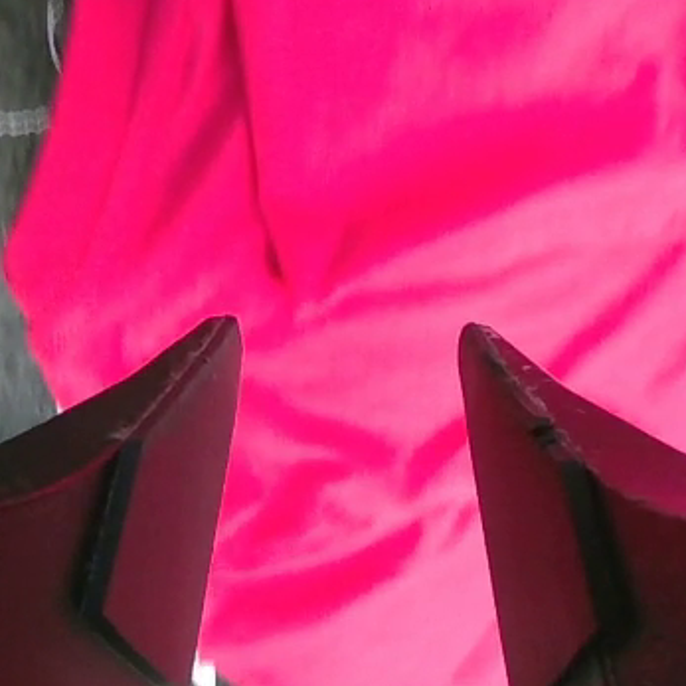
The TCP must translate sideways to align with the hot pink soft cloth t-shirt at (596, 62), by 71 millimetres to the right.
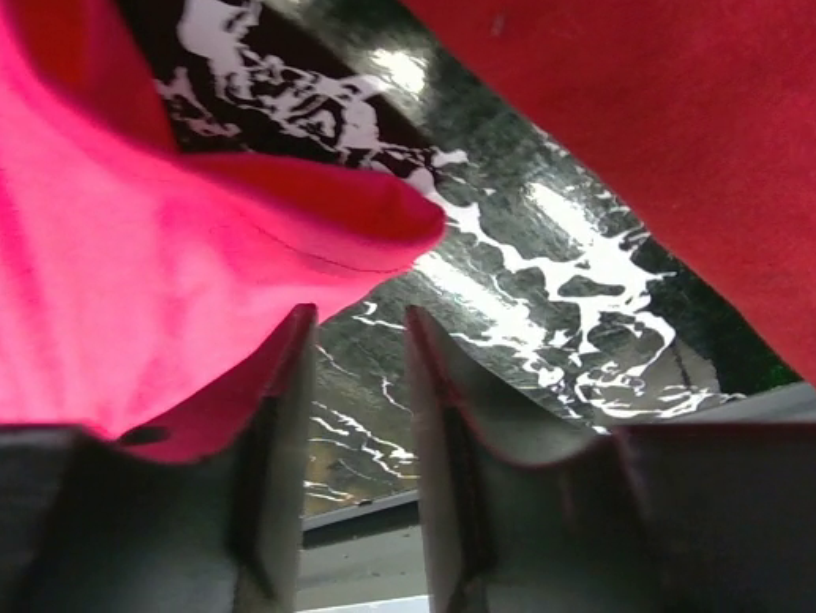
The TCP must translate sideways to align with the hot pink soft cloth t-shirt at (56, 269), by 90 millimetres to the left.
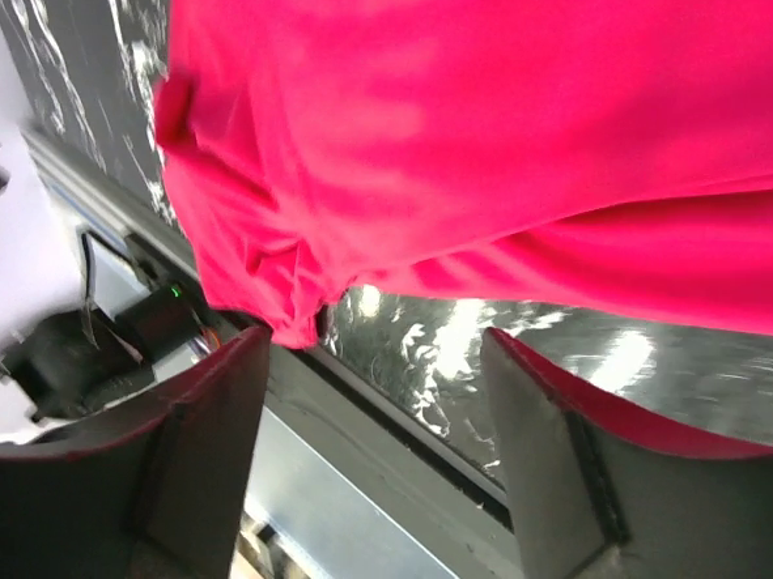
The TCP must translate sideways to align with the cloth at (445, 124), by 26 millimetres to the right.
